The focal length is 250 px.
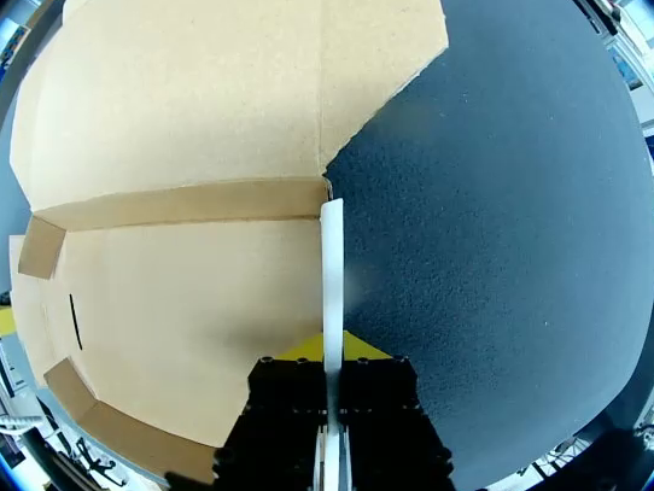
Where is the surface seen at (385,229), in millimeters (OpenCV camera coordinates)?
(25, -7, 107)

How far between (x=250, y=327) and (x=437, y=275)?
0.086 metres

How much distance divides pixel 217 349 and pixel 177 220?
62mm

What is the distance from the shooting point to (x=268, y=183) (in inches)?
3.89

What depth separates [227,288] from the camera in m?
0.102

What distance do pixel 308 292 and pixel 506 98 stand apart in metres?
0.157

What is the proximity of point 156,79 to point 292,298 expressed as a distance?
0.466 feet

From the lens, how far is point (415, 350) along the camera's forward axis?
0.355ft

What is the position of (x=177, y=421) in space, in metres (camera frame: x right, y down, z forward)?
(-0.093, 0.108, 0.108)

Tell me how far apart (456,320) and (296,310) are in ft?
0.249

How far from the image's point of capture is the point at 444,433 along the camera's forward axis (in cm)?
10.9

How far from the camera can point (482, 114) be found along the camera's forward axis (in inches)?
4.14

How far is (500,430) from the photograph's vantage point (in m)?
0.108

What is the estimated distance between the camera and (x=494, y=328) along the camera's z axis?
0.107 m

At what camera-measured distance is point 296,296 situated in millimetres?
102

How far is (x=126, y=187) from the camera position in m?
0.102

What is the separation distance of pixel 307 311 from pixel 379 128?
0.087m

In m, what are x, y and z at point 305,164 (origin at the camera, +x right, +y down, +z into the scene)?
(-0.009, -0.034, 0.104)
